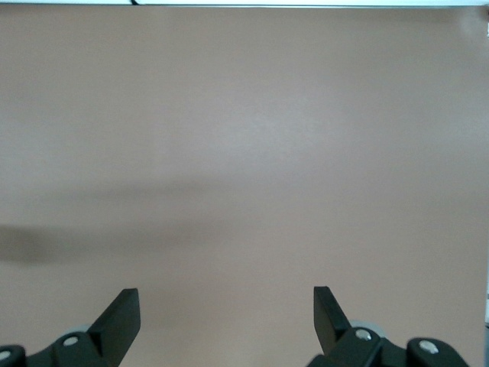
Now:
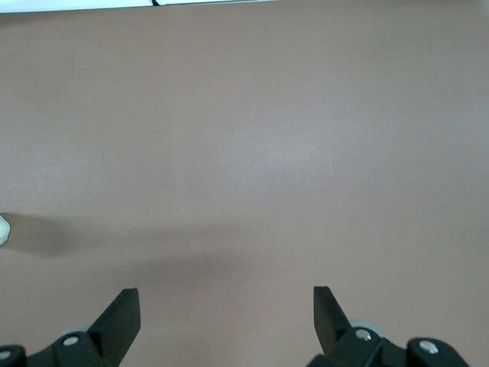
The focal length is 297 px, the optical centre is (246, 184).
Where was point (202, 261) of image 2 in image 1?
[184, 269]
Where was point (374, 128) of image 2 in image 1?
[354, 143]
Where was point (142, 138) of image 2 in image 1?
[123, 147]
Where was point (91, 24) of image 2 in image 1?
[64, 22]
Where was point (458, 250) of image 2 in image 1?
[423, 257]
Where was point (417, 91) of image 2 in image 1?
[396, 107]
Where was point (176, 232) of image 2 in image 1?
[158, 241]
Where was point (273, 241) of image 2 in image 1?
[254, 250]
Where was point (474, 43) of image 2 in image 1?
[451, 62]
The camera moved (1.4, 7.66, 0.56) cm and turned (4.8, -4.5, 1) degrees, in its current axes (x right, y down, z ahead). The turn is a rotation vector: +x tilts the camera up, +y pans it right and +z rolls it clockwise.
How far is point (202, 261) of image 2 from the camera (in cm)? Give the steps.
In image 1: (184, 269)
Lens distortion: small
Without the rotation = (184, 269) rotated by (-4.8, 4.5, -1) degrees = (208, 296)
Parallax in y = 296 − 261 = 35 px
Pixels from centre = 296 − 184 = 112 px
Depth = (focal length × move down − pixels from centre × move ahead) / parallax = (297 × 7.66 − 112 × 0.56) / 35 = (2275.02 − 62.72) / 35 = 2212.3 / 35 = 63.2 cm
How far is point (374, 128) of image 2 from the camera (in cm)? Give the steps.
In image 1: (354, 143)
Lens distortion: small
Without the rotation = (354, 143) rotated by (-4.8, 4.5, -1) degrees = (380, 165)
Parallax in y = 165 − 128 = 37 px
Pixels from centre = 165 − 184 = -19 px
Depth = (focal length × move down − pixels from centre × move ahead) / parallax = (297 × 7.66 − (-19) × 0.56) / 37 = (2275.02 − (-10.64)) / 37 = 2285.66 / 37 = 61.8 cm
